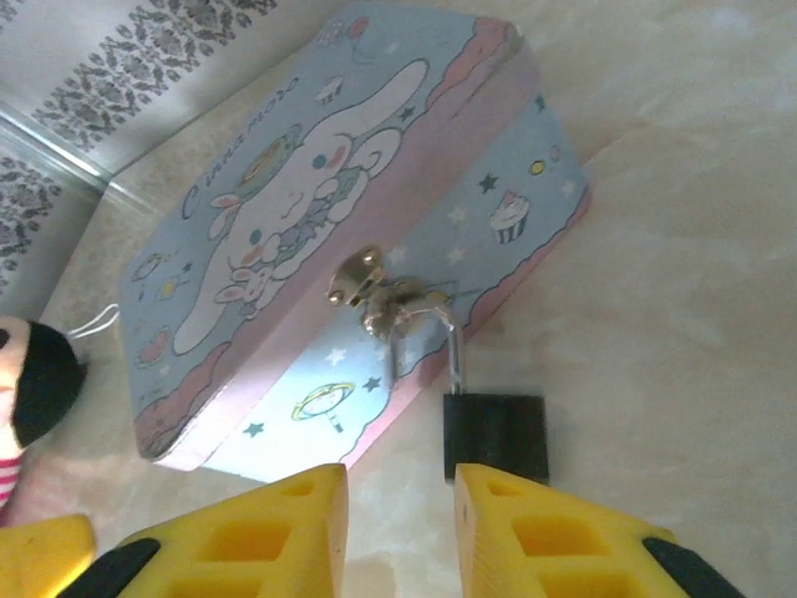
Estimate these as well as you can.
The answer for where the pale blue tin at (x=299, y=211) is vertically in the image relative to the thin silver shackle is up.
In image coordinates, the gripper lies on the following side of the pale blue tin at (x=299, y=211): right.
Since the pale blue tin at (x=299, y=211) won't move, the tiny padlock must go to the left in the image to meet it.
The pale blue tin at (x=299, y=211) is placed, relative to the thin silver shackle, to the left in this shot.
Toward the pale blue tin at (x=299, y=211), the tiny padlock must move in the image in this vertical direction: up.
